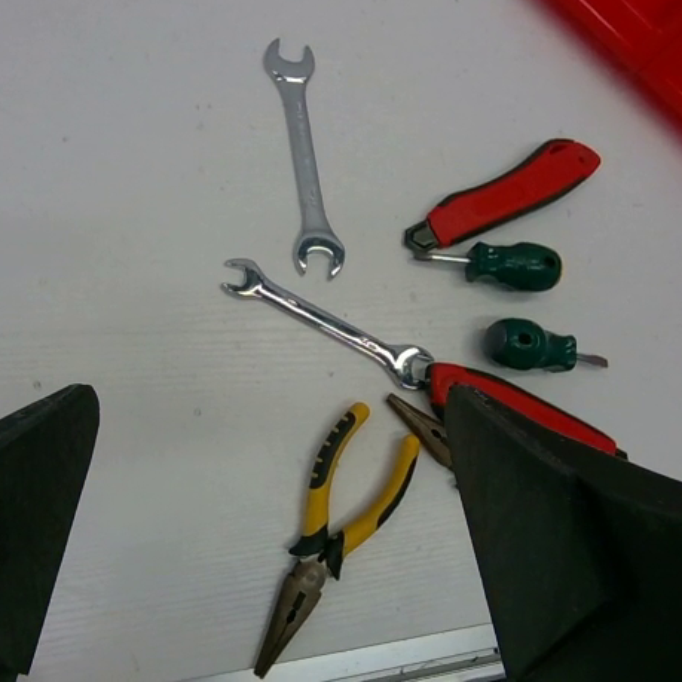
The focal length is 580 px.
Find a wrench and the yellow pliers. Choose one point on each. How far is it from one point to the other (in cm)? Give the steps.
Wrench: at (404, 361), depth ≈ 37.0 cm
Yellow pliers: at (320, 551), depth ≈ 33.2 cm
Gap across the image ≈ 12.1 cm
Depth gap = 37.0 - 33.2 = 3.8 cm
Distance = √(gap across the image² + depth gap²) = √(12.1² + 3.8²) = 12.7 cm
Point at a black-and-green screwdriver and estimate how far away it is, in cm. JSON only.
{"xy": [523, 266], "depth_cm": 37.2}
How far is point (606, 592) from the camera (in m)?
0.073
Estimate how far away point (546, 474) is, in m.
0.090
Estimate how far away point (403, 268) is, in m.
0.386
